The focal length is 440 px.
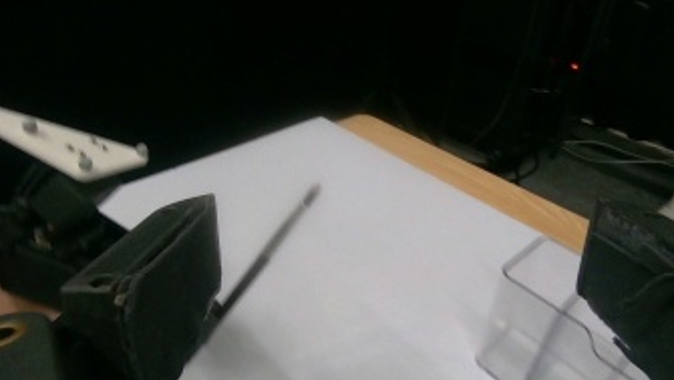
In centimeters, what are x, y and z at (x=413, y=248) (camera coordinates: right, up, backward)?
(8.1, -6.2, -45.9)

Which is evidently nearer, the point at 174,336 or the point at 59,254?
the point at 174,336

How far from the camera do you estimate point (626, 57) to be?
1.907m

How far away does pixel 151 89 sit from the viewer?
1.064m

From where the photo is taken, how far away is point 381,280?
42.1 centimetres

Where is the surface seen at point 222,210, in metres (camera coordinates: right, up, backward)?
(-0.131, -0.023, -0.510)

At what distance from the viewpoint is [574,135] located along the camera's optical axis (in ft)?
6.685

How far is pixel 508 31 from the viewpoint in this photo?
4.709ft

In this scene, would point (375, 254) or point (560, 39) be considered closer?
point (375, 254)

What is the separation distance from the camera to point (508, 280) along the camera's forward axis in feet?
0.944

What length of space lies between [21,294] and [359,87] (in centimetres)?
153.8

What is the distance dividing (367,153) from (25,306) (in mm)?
455

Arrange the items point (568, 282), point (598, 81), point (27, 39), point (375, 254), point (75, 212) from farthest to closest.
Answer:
point (598, 81), point (27, 39), point (375, 254), point (568, 282), point (75, 212)

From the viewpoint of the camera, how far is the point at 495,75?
154.5 centimetres

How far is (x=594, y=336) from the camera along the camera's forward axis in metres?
0.255

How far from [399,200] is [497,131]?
1282 millimetres

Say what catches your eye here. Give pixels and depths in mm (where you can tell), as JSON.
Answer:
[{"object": "sheet", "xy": [373, 250], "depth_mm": 456}, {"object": "rod", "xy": [266, 250], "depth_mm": 455}, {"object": "clear box", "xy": [552, 350]}]

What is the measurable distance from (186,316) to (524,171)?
1.881 meters
